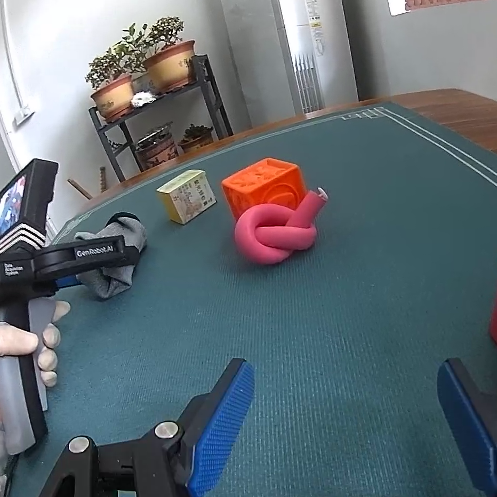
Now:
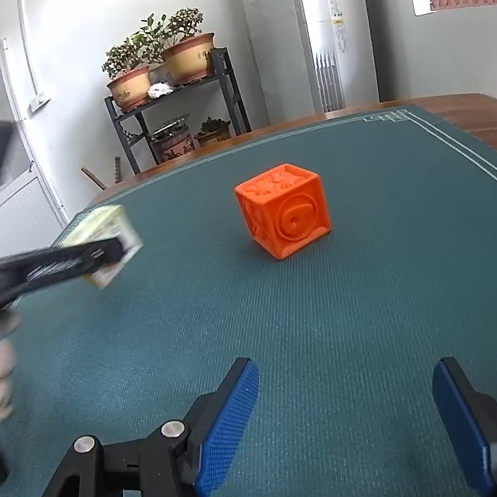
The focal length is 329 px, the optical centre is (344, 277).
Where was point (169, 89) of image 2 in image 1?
[152, 97]
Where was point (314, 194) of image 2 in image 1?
[295, 183]
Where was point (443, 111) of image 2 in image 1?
[419, 106]
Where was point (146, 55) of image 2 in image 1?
[129, 64]
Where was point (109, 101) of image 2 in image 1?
[93, 112]
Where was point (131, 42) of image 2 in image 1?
[114, 53]
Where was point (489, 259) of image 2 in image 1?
[459, 234]
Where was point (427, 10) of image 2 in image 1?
[403, 10]
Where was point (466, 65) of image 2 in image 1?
[441, 62]
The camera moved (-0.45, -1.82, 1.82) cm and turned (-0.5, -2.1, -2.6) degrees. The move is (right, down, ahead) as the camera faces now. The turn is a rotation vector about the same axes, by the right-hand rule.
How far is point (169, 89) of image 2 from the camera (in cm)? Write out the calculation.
In image 1: (152, 97)
Lens distortion: too large to triangulate
Depth ≈ 115.6 cm
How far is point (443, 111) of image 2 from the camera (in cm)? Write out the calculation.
In image 1: (419, 106)
Lens distortion: too large to triangulate
Depth ≈ 52.5 cm
